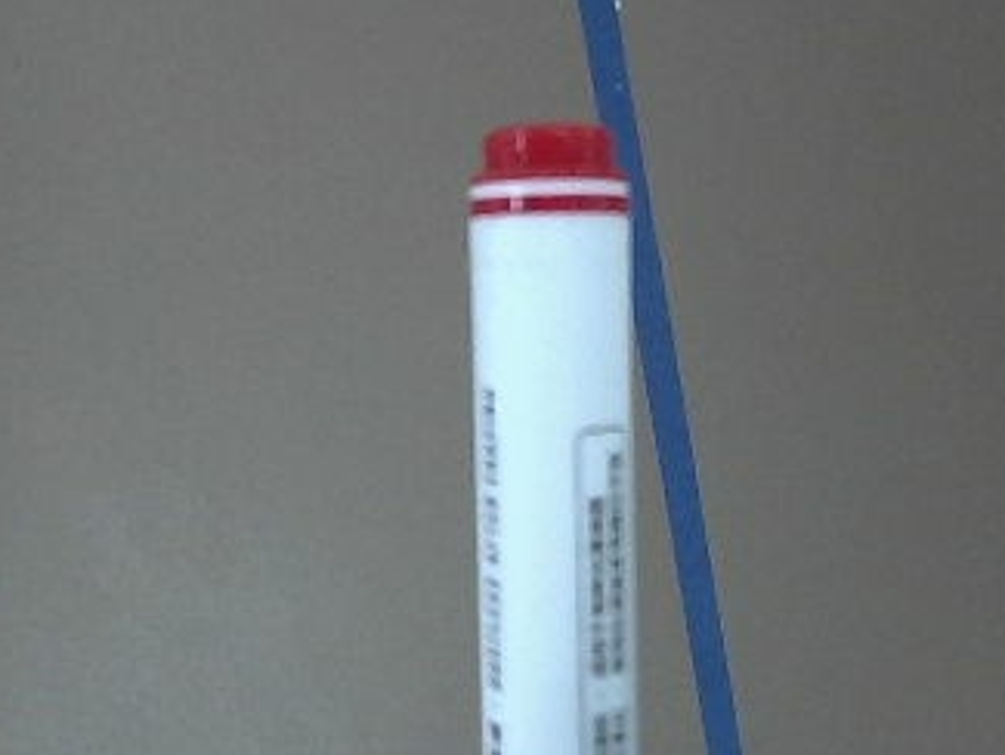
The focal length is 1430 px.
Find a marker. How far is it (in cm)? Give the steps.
Position in the image: (551, 193)
Edge pixels: (482, 592), (633, 590)
Size in pixels = √((633 − 482)² + (592 − 590)²) = 151 px
Physical size ≈ 1.4 cm
Depth = focal length × physical size ÷ size in pixels = 1430 × 1.4 ÷ 151 = 13.3 cm
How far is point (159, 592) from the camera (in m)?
0.458
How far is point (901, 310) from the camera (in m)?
0.386
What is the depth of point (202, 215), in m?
0.420
